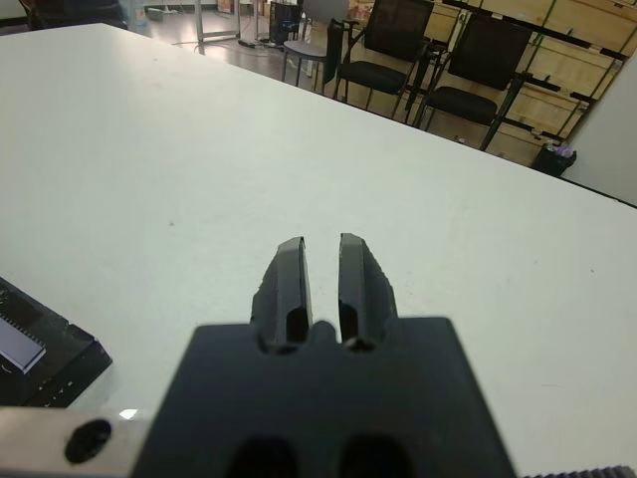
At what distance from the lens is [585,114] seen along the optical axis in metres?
1.988

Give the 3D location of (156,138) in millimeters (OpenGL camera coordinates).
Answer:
(-203, 138, -348)

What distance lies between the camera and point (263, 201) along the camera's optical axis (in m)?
0.299

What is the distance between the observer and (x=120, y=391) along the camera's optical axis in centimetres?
15.5

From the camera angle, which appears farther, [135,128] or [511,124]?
[511,124]

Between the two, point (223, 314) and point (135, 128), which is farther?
point (135, 128)

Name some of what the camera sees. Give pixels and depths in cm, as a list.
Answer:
- lid (39,349): 14.2 cm

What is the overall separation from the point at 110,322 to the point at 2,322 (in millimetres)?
49

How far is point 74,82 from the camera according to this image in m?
0.424

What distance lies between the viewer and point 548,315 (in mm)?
253

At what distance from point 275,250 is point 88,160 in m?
0.221

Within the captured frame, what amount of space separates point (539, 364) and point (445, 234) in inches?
5.63

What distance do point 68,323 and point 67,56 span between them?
23.76 inches

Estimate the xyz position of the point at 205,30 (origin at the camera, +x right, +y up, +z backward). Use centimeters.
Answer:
(-143.0, 260.8, -338.5)

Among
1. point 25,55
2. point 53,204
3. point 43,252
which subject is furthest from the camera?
point 25,55

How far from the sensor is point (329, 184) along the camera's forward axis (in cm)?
34.2

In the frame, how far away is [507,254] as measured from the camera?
0.994ft

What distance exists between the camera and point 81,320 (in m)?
0.178
